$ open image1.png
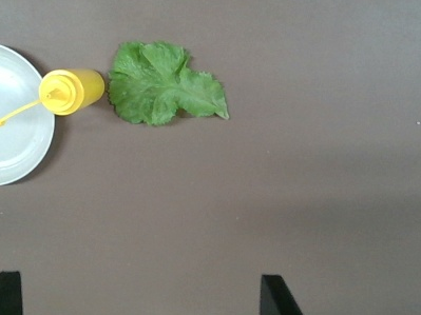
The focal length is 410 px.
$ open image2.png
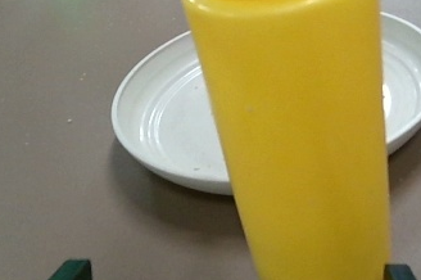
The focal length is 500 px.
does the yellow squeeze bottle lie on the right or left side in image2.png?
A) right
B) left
A)
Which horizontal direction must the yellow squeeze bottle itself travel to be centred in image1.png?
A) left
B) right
B)
